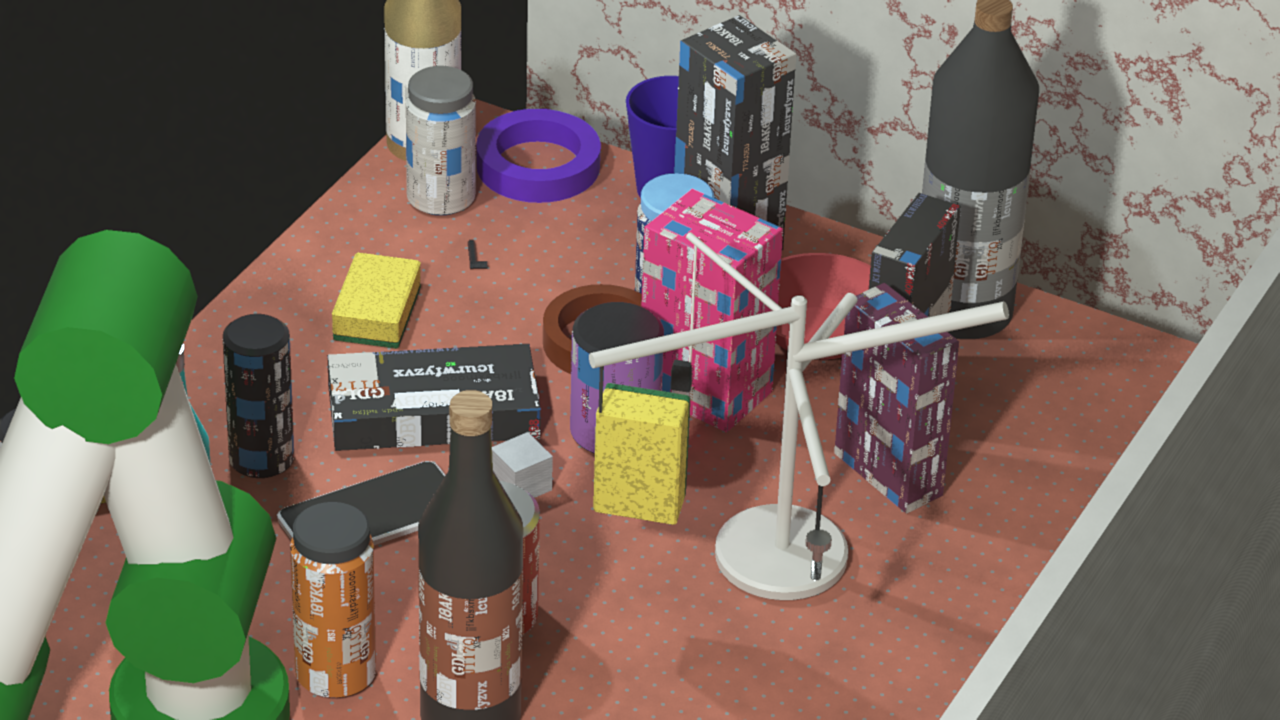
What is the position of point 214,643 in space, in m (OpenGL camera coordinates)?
(-0.304, -0.203, -2.655)

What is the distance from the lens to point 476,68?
16.001 feet

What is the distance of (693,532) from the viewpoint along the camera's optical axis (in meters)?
2.963

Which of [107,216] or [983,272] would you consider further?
[107,216]

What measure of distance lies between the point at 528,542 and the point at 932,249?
0.436 m

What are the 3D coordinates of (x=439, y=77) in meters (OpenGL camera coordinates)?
(-0.174, 0.246, -3.229)

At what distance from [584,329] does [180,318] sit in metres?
0.503

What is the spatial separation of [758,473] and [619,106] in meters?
0.684

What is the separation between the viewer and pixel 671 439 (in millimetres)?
2762

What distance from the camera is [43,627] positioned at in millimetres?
2625

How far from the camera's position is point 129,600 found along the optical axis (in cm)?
263.9

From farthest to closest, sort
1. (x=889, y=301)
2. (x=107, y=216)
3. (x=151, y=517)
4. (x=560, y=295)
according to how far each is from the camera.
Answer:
(x=107, y=216) > (x=560, y=295) > (x=889, y=301) > (x=151, y=517)

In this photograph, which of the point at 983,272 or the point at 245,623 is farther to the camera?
the point at 983,272

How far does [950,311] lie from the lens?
3.152 m

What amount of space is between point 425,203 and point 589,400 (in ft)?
1.162

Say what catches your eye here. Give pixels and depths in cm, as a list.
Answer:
- bottle (470,580): 266.1 cm

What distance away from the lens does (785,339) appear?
3.099 meters

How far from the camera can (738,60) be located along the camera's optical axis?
3116 mm
